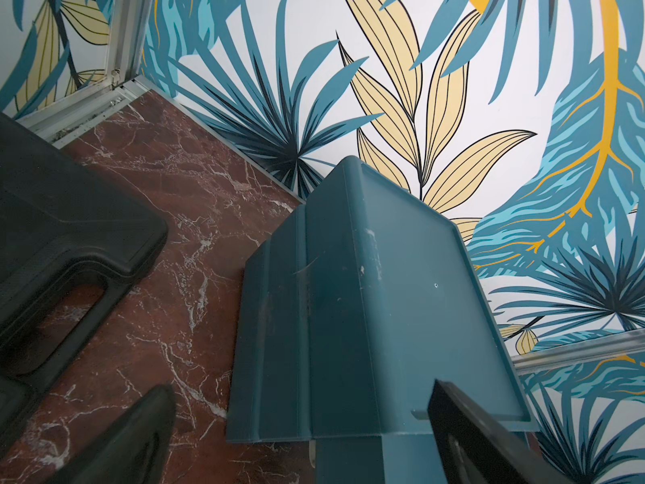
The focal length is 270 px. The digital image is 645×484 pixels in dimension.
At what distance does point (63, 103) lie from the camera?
0.363m

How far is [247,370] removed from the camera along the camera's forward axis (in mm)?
275

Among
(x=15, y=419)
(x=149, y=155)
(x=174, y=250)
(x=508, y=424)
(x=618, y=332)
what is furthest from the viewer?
(x=618, y=332)

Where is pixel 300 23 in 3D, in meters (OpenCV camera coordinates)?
(-0.032, -0.292, 0.385)

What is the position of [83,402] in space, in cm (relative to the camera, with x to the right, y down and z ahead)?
(-20.8, 13.1, 22.0)

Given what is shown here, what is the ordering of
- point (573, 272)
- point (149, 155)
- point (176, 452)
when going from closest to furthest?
point (176, 452) → point (149, 155) → point (573, 272)

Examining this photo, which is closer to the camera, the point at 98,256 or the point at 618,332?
the point at 98,256

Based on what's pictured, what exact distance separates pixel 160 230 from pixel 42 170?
0.106 metres

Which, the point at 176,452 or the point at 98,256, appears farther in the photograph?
the point at 176,452

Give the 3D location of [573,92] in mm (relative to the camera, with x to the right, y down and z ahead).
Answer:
(354, -198, 411)

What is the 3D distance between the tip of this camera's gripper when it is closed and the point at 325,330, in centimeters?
10.5

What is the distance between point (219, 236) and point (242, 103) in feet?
0.775

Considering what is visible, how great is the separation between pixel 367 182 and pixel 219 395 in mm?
265

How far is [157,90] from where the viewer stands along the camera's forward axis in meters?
0.446

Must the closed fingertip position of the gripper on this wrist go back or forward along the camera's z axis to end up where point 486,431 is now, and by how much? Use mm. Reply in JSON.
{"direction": "back", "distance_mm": 22}

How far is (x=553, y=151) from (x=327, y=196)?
0.434 metres

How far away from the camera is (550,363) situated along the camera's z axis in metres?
0.824

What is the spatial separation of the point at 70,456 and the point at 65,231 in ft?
0.560

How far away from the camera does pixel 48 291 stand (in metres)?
0.198

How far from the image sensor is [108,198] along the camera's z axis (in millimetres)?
247

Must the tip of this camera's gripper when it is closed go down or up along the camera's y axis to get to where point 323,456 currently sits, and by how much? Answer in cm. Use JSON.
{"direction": "down", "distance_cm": 7.5}

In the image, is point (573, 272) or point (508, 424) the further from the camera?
point (573, 272)

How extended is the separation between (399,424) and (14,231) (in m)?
0.297

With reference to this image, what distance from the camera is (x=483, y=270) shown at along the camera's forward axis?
0.659 metres

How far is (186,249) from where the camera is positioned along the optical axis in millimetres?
344

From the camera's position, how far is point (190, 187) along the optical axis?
0.391m

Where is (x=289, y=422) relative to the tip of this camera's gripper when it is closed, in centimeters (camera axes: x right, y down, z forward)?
(-1.8, 7.3, 10.1)
